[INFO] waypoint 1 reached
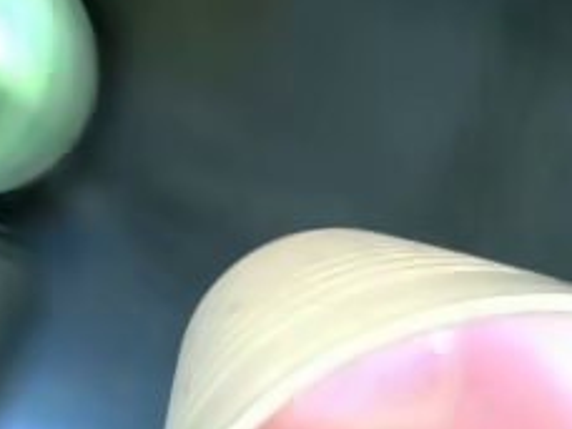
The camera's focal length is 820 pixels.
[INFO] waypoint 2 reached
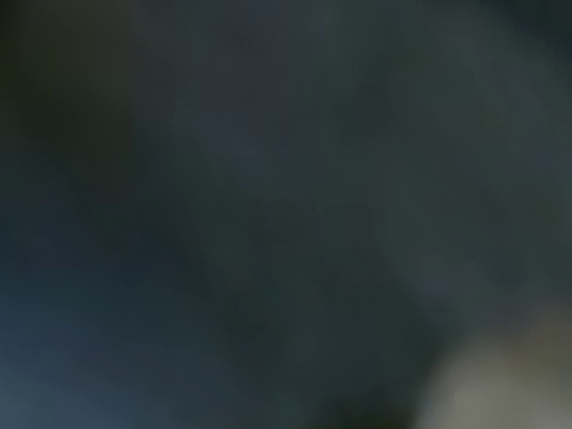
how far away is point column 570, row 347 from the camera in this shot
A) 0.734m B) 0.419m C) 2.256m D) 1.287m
B
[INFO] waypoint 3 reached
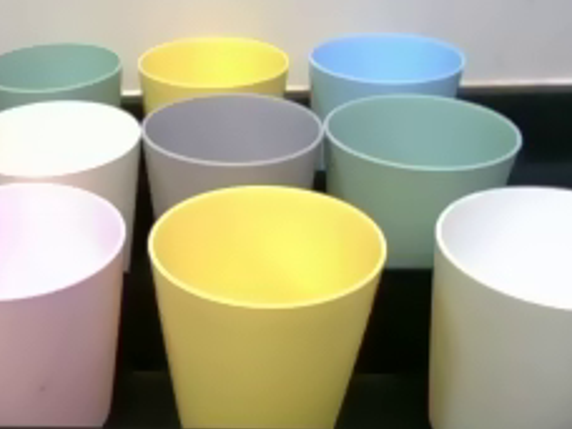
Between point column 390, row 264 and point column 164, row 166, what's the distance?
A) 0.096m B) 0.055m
A
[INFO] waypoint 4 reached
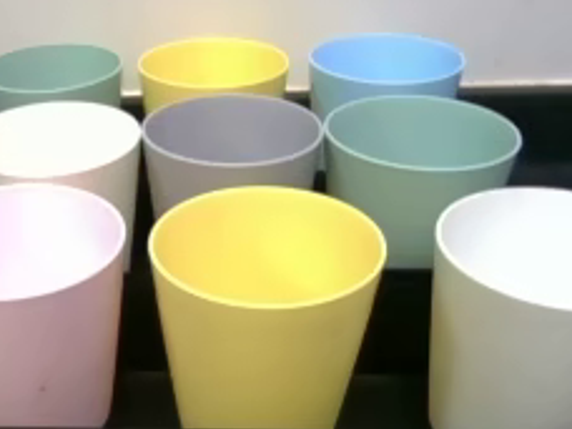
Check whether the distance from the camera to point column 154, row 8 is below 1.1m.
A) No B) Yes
B
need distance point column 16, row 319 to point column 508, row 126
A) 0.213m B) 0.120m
A
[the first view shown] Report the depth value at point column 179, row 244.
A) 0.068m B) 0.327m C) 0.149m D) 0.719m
B
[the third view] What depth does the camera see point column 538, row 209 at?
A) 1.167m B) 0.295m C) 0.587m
B
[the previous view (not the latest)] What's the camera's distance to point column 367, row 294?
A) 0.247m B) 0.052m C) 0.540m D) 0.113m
A
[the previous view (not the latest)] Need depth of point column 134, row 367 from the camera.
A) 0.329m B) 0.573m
A
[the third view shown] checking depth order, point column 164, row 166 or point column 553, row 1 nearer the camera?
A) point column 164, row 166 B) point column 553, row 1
A
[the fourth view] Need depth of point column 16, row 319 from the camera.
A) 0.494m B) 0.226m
B
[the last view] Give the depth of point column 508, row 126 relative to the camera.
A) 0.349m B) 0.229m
A
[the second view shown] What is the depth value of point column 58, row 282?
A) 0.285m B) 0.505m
A
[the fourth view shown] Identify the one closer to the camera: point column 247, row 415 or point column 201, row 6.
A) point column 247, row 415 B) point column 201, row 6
A
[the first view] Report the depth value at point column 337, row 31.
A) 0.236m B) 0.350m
B
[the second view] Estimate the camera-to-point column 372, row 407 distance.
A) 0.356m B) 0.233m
A
